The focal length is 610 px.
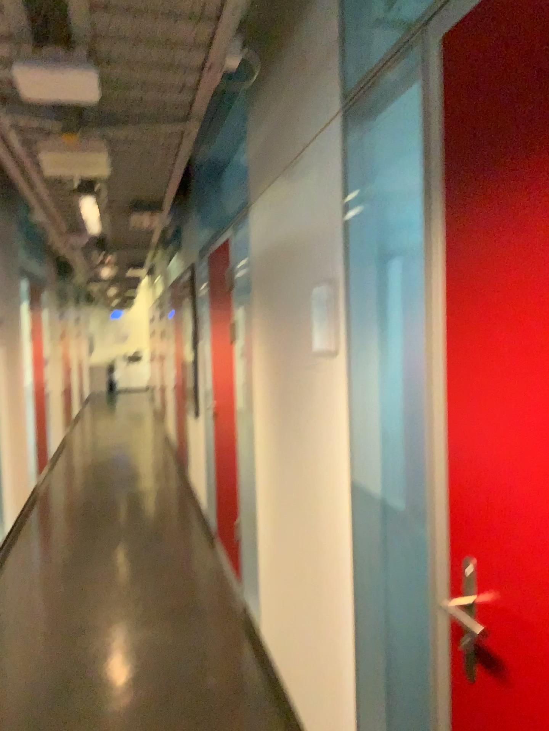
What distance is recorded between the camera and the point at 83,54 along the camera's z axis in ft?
5.54

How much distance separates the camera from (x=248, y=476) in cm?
316

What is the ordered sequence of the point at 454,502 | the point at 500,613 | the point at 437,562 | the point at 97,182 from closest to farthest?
the point at 500,613 → the point at 454,502 → the point at 437,562 → the point at 97,182

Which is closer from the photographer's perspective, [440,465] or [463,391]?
[463,391]

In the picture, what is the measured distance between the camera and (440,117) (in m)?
1.16

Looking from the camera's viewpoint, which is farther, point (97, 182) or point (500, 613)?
point (97, 182)

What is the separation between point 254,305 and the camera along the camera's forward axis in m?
2.90

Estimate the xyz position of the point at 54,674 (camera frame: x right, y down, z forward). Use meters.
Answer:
(-1.00, 1.45, 2.79)

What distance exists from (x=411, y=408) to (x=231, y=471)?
2277 mm

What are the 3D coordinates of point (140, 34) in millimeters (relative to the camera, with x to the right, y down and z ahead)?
(-347, -844, 1589)

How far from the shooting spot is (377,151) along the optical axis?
1663 mm

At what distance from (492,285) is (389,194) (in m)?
0.70

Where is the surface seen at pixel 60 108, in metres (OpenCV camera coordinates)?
(-0.68, -0.79, 1.93)

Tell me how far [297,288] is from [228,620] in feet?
6.58

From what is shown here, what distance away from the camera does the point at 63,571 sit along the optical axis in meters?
3.98

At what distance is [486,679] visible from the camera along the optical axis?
1077mm

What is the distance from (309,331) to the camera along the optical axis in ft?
6.59

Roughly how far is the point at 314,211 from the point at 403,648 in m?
1.30

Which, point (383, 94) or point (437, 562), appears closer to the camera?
point (437, 562)

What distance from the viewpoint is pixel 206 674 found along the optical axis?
274cm

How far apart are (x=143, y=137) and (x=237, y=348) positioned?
136 centimetres

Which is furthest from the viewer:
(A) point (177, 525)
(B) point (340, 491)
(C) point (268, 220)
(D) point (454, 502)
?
(A) point (177, 525)

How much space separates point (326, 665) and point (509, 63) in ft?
5.91
